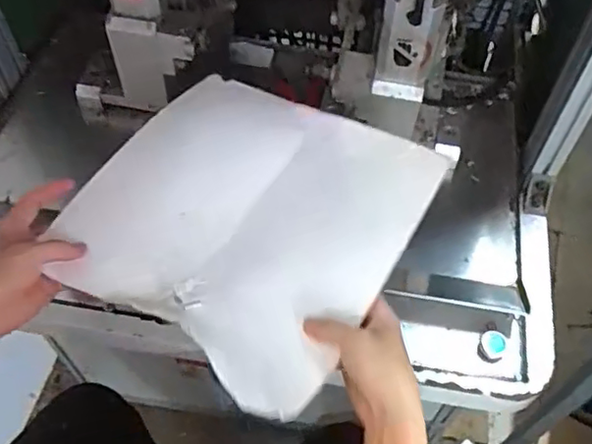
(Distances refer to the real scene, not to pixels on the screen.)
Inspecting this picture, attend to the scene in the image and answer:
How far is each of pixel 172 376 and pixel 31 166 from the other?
53.6cm

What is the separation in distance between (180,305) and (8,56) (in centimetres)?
50.1

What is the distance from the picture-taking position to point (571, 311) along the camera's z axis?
1.583 metres

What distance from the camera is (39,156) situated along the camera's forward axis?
0.736 metres

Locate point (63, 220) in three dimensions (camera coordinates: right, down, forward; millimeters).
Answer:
(-203, -1, 546)

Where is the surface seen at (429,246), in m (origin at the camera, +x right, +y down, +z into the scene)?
(0.160, 0.029, 0.700)

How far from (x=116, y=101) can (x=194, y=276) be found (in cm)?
31.7

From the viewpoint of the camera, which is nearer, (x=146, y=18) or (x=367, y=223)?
(x=367, y=223)

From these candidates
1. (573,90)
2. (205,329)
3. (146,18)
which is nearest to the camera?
(205,329)

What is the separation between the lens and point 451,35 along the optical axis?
0.664m

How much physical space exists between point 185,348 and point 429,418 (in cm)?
58.7

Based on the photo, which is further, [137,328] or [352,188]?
[137,328]

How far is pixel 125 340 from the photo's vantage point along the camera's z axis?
2.016 feet

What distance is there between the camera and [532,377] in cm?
58.3

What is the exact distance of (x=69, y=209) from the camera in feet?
1.806

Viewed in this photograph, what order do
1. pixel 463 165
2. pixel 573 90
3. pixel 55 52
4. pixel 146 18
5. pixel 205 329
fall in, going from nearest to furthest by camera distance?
pixel 205 329
pixel 573 90
pixel 146 18
pixel 463 165
pixel 55 52

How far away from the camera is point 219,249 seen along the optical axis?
0.555m

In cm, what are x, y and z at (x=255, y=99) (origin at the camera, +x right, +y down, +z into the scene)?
(-4.0, -12.5, 61.7)

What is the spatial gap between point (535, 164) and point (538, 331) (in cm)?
19.7

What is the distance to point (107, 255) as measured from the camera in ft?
1.793

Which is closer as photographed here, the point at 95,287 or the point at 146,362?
the point at 95,287

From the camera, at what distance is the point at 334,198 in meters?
0.553

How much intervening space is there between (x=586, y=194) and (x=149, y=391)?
53.73 inches
